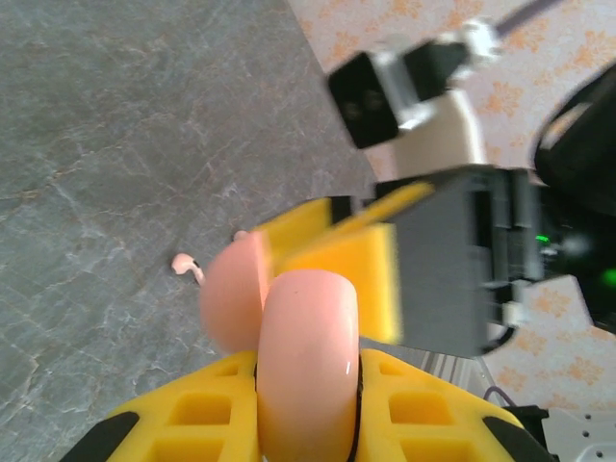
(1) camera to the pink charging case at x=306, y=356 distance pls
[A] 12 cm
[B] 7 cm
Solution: [B]
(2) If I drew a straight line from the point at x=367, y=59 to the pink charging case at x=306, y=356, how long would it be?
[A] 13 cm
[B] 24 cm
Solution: [A]
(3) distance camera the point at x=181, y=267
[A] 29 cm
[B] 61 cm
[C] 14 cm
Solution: [A]
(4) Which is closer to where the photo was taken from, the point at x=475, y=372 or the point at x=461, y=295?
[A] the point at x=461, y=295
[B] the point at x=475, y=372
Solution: [A]
